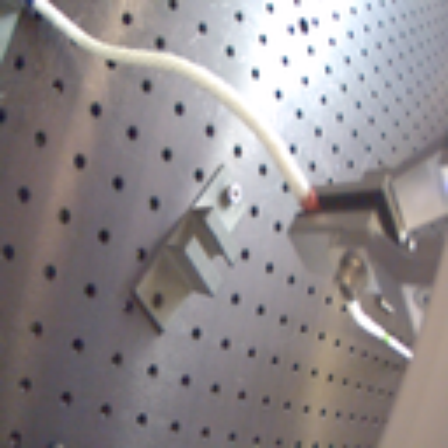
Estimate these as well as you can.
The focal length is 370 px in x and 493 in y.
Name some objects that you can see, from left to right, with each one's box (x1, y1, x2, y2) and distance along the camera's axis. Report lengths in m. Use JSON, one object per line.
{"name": "metal bracket", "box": [136, 164, 245, 329], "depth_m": 0.216}
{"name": "metal screw", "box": [224, 182, 242, 206], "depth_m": 0.245}

